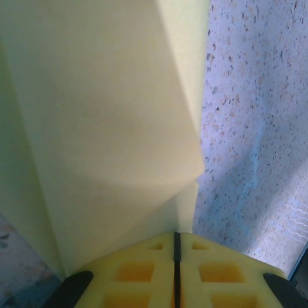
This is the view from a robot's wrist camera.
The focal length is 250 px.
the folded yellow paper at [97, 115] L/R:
Left.
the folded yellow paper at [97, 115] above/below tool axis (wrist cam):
54 millimetres up.
